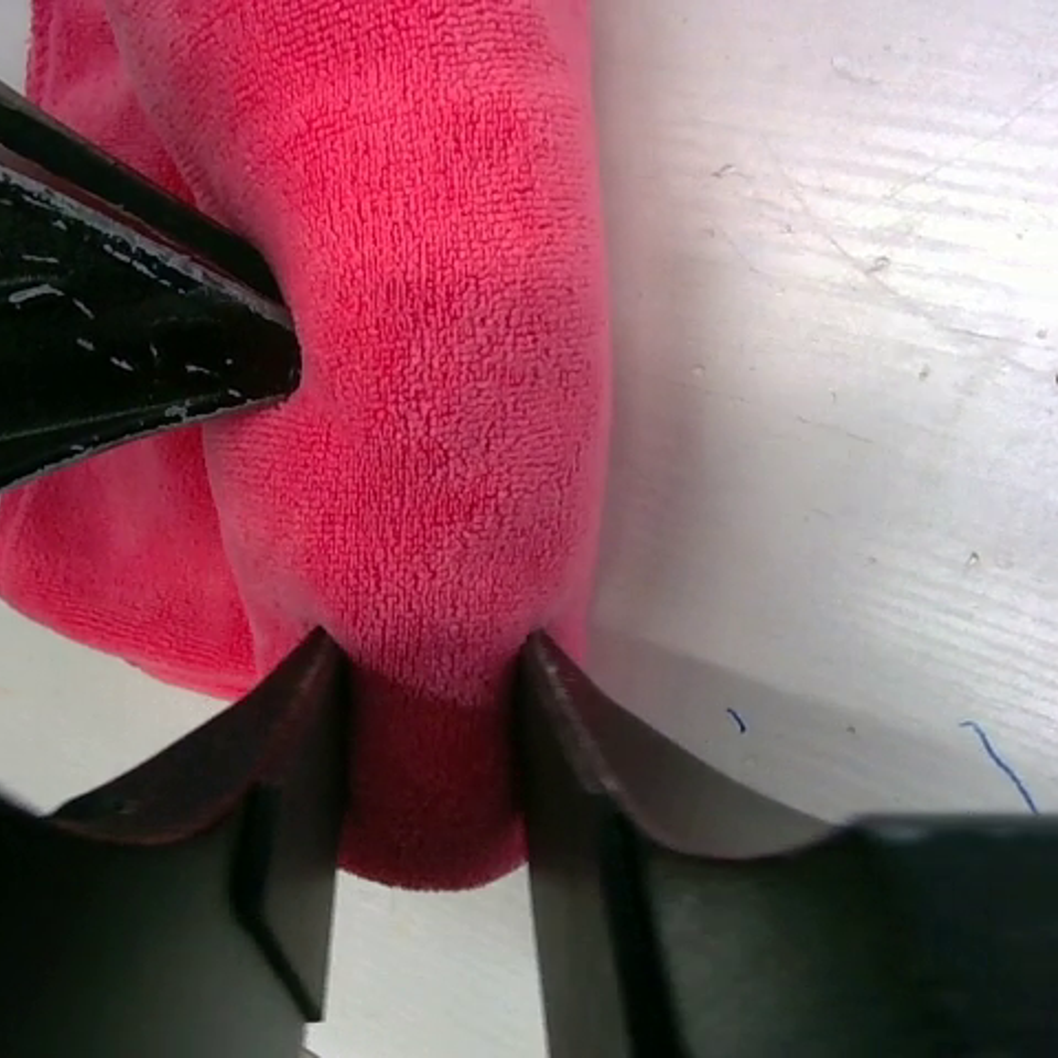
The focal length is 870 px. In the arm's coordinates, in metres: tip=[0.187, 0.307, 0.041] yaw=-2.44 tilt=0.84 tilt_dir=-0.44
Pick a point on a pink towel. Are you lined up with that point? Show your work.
Pink towel: pixel (395, 144)
Spot straight below the gripper: (432, 647)
Offset right in the image ≈ 0.005 m, ignoring height (the point only appears left of the landing spot because of the viewpoint)
Offset up in the image ≈ 0.076 m
Image right, in the arm's axes = (cos(yaw), sin(yaw)) = (cos(-2.44), sin(-2.44)) = (-0.764, -0.645)
Image up, in the arm's axes = (-sin(yaw), cos(yaw)) = (0.645, -0.764)
Move = offset right × image right + offset up × image up = 0.005 × (-0.764, -0.645) + 0.076 × (0.645, -0.764) = (0.045, -0.061) m
Target = tip + move = (0.187, 0.307) + (0.045, -0.061) = (0.232, 0.246) m
Distance to move = √(0.045² + (-0.061)²) = 0.076 m
Lined up (within 0.02 m)? 0.076 ≥ 0.02, so no
